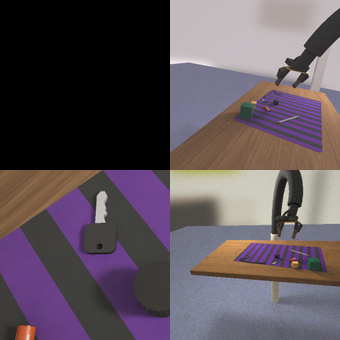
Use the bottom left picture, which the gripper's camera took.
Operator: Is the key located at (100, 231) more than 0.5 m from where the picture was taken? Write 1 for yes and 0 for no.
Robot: 0
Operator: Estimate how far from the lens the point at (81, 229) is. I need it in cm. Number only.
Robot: 23.6
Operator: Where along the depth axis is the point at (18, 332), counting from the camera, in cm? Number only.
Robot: 21.4
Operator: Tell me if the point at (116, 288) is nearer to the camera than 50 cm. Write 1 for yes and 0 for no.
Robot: 1
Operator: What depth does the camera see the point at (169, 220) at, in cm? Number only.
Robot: 22.1
